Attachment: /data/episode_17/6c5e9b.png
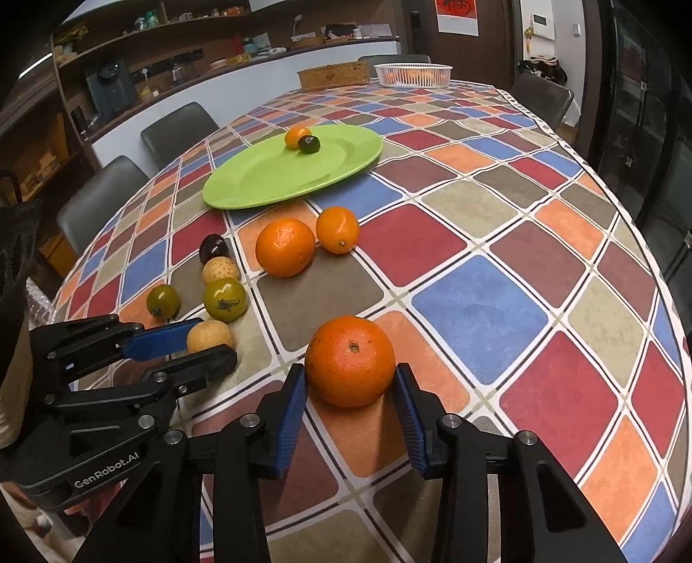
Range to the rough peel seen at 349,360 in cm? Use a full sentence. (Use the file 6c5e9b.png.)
As far as I can tell, the rough peel seen at 349,360 is 10.3 centimeters from the camera.

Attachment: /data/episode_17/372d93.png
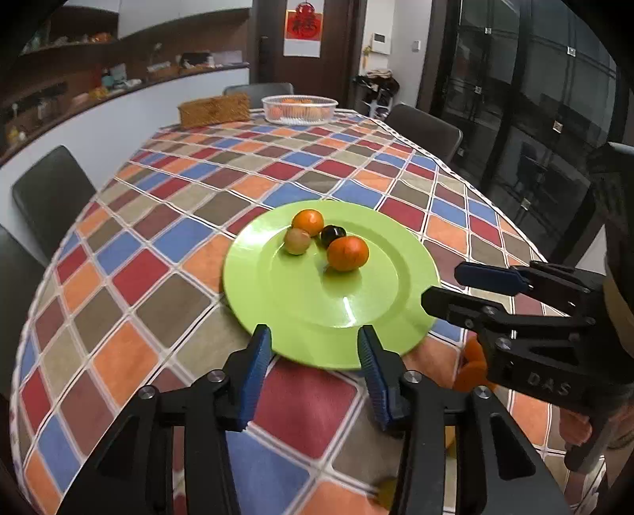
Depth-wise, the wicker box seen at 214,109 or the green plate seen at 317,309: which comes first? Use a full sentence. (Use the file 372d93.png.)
Between the wicker box seen at 214,109 and the green plate seen at 317,309, the one that comes first in depth is the green plate.

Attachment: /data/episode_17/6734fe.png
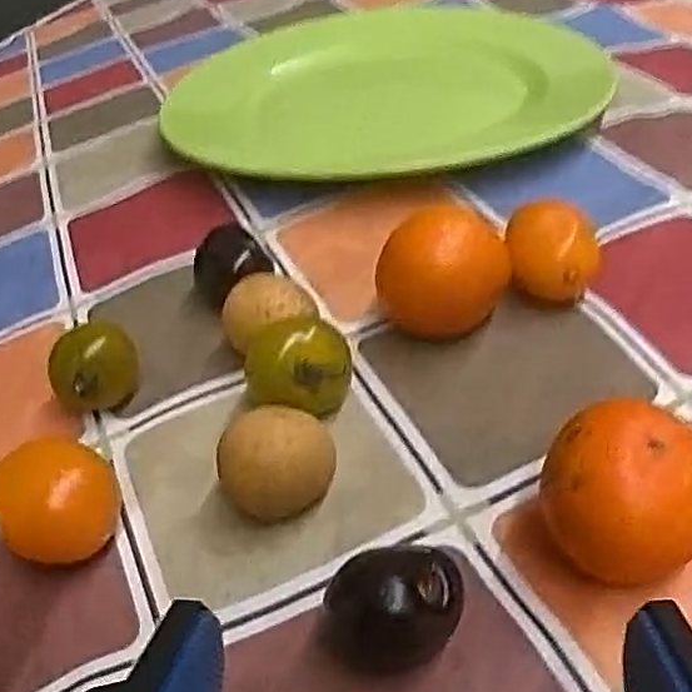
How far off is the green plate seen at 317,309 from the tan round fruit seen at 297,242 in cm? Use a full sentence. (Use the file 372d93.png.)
The real-world distance between the tan round fruit seen at 297,242 and the green plate seen at 317,309 is approximately 7.3 centimeters.

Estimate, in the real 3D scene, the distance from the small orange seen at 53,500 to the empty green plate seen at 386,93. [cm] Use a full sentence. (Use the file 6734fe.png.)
The empty green plate seen at 386,93 lies at a distance from the small orange seen at 53,500 of about 27.3 centimeters.

